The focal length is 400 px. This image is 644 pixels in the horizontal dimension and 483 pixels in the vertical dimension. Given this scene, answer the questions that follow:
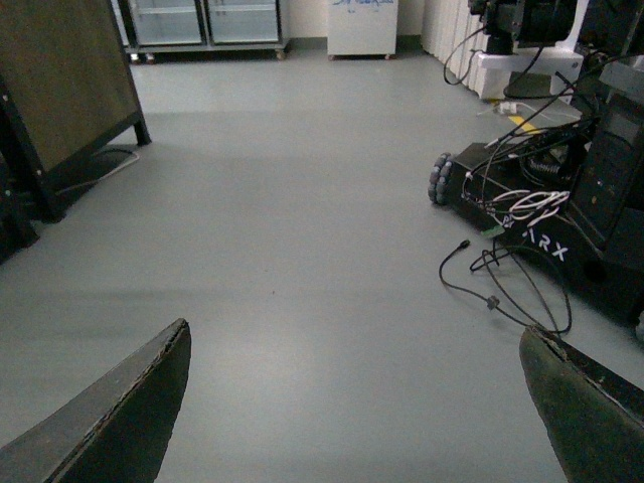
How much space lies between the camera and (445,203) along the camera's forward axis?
3.817 feet

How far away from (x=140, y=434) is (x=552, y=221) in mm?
890

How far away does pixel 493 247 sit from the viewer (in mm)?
979

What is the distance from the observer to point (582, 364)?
0.266 feet

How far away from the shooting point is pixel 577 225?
0.700 m

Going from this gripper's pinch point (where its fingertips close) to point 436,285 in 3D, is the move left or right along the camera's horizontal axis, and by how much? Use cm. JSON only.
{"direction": "right", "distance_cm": 24.6}

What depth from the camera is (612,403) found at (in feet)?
0.234

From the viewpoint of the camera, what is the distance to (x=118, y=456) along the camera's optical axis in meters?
0.070

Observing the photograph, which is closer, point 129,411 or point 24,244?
point 129,411

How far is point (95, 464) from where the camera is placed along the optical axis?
0.064m

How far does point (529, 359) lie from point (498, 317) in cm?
78.2

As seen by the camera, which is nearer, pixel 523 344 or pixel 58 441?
pixel 58 441

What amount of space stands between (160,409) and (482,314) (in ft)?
2.695

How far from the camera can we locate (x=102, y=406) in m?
0.069

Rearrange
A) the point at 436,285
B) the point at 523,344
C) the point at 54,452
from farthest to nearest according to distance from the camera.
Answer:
the point at 436,285 → the point at 523,344 → the point at 54,452

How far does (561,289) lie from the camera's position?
835 millimetres

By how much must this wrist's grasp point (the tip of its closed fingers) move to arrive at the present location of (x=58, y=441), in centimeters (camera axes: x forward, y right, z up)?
(-3.9, -4.9, -0.8)

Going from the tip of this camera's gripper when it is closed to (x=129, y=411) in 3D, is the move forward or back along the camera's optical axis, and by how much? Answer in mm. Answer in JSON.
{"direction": "back", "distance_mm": 28}

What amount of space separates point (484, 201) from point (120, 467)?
3.229 ft

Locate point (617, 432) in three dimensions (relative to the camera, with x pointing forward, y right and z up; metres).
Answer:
(0.071, 0.052, -0.033)

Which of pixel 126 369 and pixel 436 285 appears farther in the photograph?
pixel 436 285

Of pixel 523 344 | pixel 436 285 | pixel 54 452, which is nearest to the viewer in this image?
pixel 54 452

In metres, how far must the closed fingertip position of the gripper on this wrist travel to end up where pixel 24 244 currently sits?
1.261

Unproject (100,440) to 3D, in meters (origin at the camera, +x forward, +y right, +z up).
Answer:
(0.065, -0.036, -0.032)

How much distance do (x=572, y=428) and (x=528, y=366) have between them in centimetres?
1.7

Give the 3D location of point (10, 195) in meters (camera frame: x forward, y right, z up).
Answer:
(1.033, -0.812, 0.132)

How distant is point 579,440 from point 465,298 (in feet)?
2.690
